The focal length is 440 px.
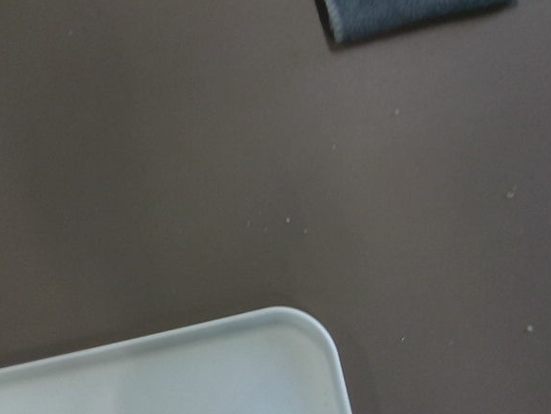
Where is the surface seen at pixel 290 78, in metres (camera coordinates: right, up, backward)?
(0.010, 0.084, -0.289)

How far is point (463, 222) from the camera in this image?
26.7cm

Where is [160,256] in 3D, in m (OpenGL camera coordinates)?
(-0.074, -0.032, -0.282)

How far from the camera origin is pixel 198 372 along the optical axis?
10.54 inches

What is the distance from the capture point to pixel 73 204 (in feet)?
0.96

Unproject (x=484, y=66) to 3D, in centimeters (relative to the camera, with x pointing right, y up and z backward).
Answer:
(13.2, 8.9, -27.9)

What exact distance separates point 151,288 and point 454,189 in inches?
7.83

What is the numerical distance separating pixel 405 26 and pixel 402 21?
1.1cm

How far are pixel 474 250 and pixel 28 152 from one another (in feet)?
0.98

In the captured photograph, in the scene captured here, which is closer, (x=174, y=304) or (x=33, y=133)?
(x=174, y=304)

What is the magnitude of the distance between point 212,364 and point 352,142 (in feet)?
0.54

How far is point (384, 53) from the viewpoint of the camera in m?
0.28

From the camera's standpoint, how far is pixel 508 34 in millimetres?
280

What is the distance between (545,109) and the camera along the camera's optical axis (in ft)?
0.89

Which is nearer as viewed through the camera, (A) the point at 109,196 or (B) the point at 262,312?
(B) the point at 262,312

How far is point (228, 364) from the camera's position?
267mm

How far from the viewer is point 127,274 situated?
28.2 cm

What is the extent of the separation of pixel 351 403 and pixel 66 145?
24.7 centimetres

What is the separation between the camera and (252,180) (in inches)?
11.13

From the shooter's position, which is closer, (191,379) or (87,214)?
(191,379)

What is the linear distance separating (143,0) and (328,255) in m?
0.22
